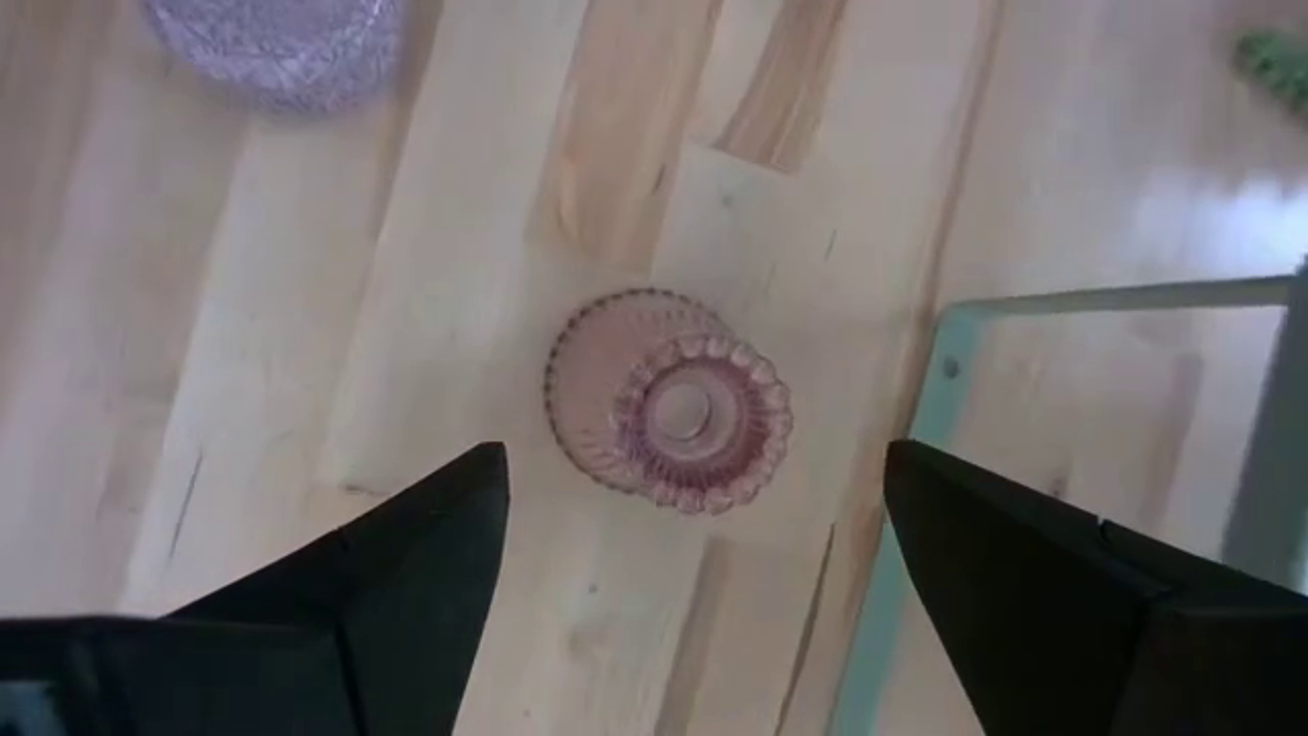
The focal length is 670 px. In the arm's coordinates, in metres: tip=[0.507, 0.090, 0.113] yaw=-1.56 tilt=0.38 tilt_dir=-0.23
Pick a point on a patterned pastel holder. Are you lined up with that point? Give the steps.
Patterned pastel holder: pixel (665, 395)
Spot straight below the gripper: (682, 450)
Offset right in the image ~ -0.004 m
Offset up in the image ~ 0.012 m
Image right, in the arm's axes = (cos(yaw), sin(yaw)) = (cos(-1.56), sin(-1.56)) = (0.011, -1.000)
Image up, in the arm's axes = (-sin(yaw), cos(yaw)) = (1.000, 0.011)
Move = offset right * image right + offset up * image up = -0.004 * (0.011, -1.000) + 0.012 * (1.000, 0.011) = (0.012, 0.004) m
New position = tip + move = (0.507, 0.090) + (0.012, 0.004) = (0.519, 0.094) m
Length of the move = sqrt(0.012**2 + 0.004**2) = 0.013 m
Lined up (within 0.02 m)? 0.013 < 0.02, so yes
